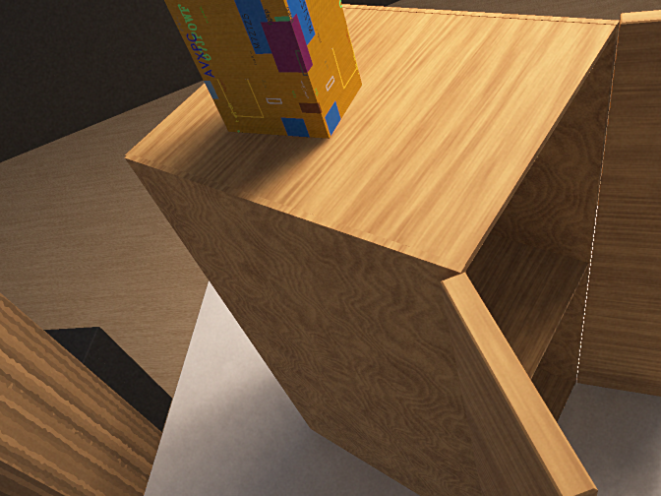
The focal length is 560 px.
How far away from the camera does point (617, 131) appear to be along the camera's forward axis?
469 millimetres

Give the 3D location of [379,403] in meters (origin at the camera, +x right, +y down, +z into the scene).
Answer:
(0.048, 0.152, 0.551)

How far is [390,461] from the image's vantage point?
705mm

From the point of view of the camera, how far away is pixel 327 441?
834 millimetres

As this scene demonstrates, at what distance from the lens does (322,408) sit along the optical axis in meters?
0.711

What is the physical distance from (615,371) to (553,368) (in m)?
0.080

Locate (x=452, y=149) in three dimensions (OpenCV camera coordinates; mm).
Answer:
(79, -64, 362)

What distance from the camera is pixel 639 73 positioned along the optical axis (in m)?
0.426

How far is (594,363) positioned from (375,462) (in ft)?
1.040

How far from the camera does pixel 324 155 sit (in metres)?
0.393

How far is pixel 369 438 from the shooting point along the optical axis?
0.681 m

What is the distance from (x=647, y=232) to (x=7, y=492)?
1520 mm

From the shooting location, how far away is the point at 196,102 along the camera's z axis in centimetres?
48.9

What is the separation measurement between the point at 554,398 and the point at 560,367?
4.3 centimetres

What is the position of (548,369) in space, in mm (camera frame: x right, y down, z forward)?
(309, 172, 805)

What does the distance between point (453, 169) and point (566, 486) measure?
0.631 feet

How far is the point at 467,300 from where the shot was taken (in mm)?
285

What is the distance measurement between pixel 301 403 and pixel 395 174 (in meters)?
0.483
